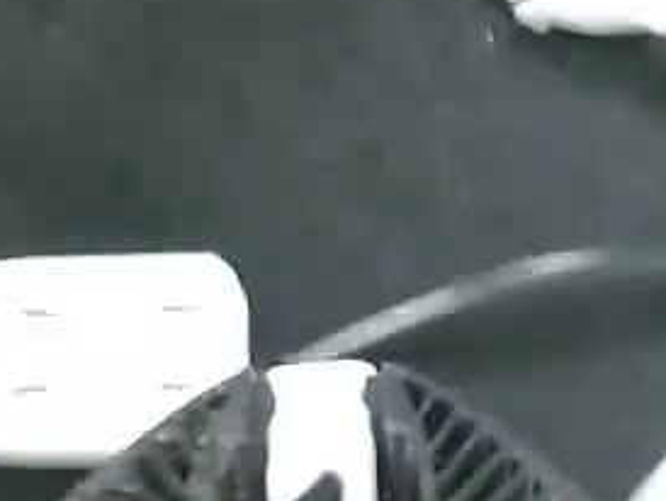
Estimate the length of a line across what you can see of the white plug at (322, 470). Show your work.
Real size ≈ 1.2 cm
Opposite edges: (267, 475), (376, 466)
Size in the image = √((376 − 267)² + (475 − 466)²) = 109 px
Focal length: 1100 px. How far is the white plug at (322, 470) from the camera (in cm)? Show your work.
Distance = focal length × real size ÷ size in the image = 1100 × 1.2 ÷ 109 = 12.1 cm
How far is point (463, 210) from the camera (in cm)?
20.7
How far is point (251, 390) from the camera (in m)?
0.12
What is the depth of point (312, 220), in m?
0.20
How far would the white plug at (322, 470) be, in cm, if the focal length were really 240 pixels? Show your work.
Distance = focal length × real size ÷ size in the image = 240 × 1.2 ÷ 109 = 2.6 cm
